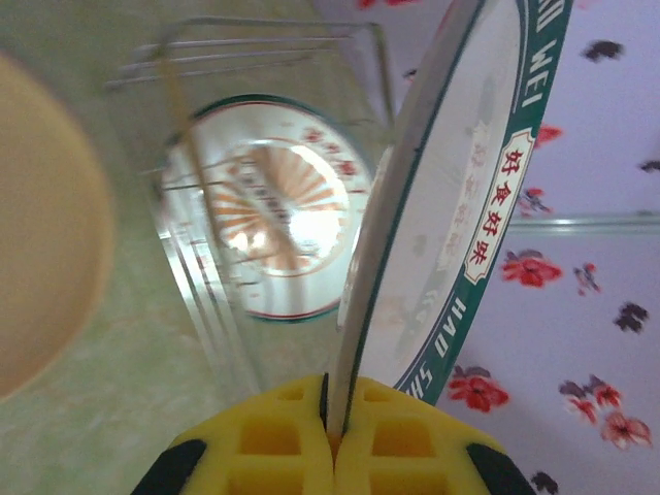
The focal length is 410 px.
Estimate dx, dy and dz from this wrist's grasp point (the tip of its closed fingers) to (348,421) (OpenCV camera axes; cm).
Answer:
(0.2, 0.0, -2.6)

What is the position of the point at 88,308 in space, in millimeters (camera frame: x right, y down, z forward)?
(-156, 40, 260)

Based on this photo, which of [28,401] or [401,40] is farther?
[401,40]

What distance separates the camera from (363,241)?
2.55 inches

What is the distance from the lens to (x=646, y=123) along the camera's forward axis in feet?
1.909

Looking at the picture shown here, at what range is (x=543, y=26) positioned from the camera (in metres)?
0.136

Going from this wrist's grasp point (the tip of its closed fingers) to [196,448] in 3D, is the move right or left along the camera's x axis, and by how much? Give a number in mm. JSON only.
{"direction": "left", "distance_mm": 21}

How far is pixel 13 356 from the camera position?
0.827 feet

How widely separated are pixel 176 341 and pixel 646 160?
743mm

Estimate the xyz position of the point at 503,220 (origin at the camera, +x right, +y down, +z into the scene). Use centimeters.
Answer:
(7.9, -1.2, 18.4)

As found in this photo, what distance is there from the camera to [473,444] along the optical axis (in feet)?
0.202

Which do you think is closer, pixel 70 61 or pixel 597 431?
pixel 70 61

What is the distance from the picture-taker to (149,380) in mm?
333

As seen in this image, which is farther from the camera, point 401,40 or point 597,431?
point 597,431

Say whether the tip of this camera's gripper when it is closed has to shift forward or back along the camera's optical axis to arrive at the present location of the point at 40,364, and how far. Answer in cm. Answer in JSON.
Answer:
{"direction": "forward", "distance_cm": 13.7}

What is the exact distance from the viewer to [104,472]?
302 mm

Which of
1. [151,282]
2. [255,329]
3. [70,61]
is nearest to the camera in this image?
[70,61]

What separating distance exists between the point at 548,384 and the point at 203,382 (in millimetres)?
661

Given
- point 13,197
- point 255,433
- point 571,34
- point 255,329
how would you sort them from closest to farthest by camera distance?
point 255,433 → point 13,197 → point 255,329 → point 571,34

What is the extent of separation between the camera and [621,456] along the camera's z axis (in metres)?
0.666

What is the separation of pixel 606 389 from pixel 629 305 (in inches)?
6.36

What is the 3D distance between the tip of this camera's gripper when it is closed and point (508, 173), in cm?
12.8

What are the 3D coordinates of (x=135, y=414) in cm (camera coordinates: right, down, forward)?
(-15.6, 13.4, 32.3)

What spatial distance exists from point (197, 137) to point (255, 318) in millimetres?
152

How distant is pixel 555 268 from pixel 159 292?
784mm

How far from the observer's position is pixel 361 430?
2.64 inches

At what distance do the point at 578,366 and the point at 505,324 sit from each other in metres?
0.145
